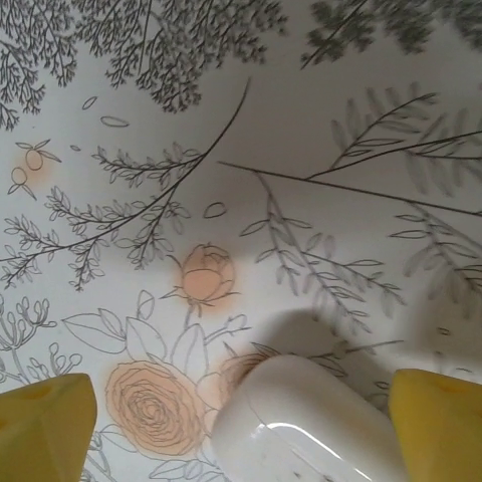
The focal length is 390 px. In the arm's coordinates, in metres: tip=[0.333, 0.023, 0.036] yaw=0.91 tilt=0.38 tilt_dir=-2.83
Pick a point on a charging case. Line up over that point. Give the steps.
Charging case: pixel (305, 432)
Where the gripper would land: (264, 349)
Gap right in the picture ≈ 0.015 m
Gap up in the picture ≈ -0.013 m
Picture right, in the arm's axes = (cos(yaw), sin(yaw)) = (cos(0.91), sin(0.91)) = (0.614, 0.790)
Picture up, in the arm's axes = (-sin(yaw), cos(yaw)) = (-0.790, 0.614)
Move = gap right × picture right + gap up × picture up = 0.015 × (0.614, 0.790) + (-0.013) × (-0.790, 0.614) = (0.019, 0.004) m
New position = tip + move = (0.333, 0.023) + (0.019, 0.004) = (0.352, 0.027) m
Length of the move = √(0.019² + 0.004²) = 0.019 m
Lined up before moving (within 0.02 m)? 0.019 < 0.02, so yes
